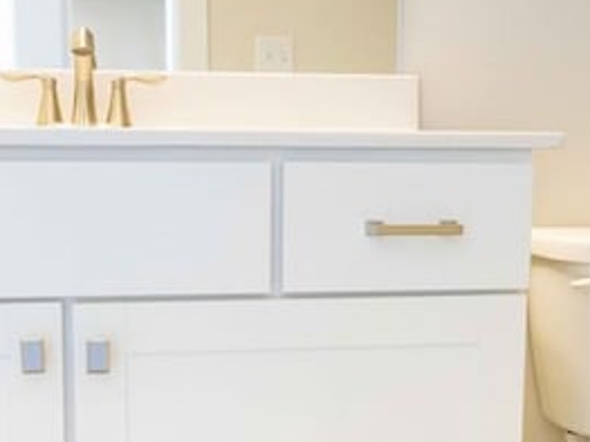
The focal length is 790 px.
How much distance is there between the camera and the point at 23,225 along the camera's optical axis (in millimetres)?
852

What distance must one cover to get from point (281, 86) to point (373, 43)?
0.19m

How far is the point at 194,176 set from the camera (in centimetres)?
89

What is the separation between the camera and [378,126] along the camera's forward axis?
1.42 meters

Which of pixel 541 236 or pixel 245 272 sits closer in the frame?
pixel 245 272

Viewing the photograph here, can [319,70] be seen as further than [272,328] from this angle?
Yes

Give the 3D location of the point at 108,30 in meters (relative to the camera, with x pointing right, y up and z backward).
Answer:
(-0.31, 0.31, -1.32)

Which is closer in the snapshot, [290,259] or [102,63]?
[290,259]

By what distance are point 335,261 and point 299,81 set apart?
1.83 ft

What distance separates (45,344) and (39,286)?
64 millimetres

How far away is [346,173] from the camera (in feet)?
3.00

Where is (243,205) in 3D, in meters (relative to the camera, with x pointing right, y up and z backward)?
(-0.06, 0.02, -0.90)

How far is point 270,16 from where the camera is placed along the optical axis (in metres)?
1.41

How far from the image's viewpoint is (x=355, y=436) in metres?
0.92

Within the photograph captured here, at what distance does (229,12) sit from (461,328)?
731 millimetres

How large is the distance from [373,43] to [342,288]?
0.66 meters

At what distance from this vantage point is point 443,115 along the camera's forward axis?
149 cm

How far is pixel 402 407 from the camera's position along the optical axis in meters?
0.93

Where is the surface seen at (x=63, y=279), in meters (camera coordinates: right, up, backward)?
(-0.25, -0.06, -0.86)

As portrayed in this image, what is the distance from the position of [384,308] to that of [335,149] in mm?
194

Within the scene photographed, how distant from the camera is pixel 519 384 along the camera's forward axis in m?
0.95
